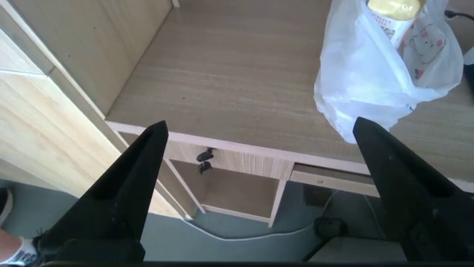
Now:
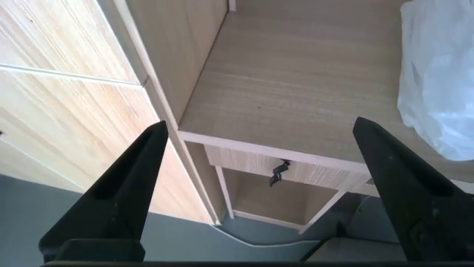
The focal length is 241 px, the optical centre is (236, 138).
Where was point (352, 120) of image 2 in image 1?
[270, 108]
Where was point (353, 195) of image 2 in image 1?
[324, 189]
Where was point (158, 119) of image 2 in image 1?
[77, 108]
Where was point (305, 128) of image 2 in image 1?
[224, 116]
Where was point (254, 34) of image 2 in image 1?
[193, 30]
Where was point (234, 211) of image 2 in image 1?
[203, 206]
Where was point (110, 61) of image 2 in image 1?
[9, 52]
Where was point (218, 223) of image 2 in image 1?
[189, 218]
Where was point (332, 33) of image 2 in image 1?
[269, 27]
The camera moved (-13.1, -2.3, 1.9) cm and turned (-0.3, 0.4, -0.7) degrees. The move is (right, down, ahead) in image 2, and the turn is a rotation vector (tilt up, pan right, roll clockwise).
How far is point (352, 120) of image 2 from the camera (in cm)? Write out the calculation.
Same point in image 1: (270, 108)
Lens distortion: small
Without the rotation = (270, 108) rotated by (0.3, -0.4, 0.7) degrees = (269, 107)
Parallax in x = 269 - 352 = -83 px
Pixels from centre = 269 - 236 = 33 px
Depth = (focal length * move right - pixels from centre * move ahead) / parallax = (241 * (-13.1) - 33 * 1.9) / (-83) = (-3157.1 - 62.7) / (-83) = -3219.8 / (-83) = 38.8 cm
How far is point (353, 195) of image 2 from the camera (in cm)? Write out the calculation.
Same point in image 1: (324, 189)
Lens distortion: small
Without the rotation = (324, 189) rotated by (0.3, -0.4, 0.7) degrees = (321, 189)
Parallax in x = 321 - 353 = -32 px
Pixels from centre = 321 - 236 = 85 px
Depth = (focal length * move right - pixels from centre * move ahead) / parallax = (241 * (-13.1) - 85 * 1.9) / (-32) = (-3157.1 - 161.5) / (-32) = -3318.6 / (-32) = 103.7 cm
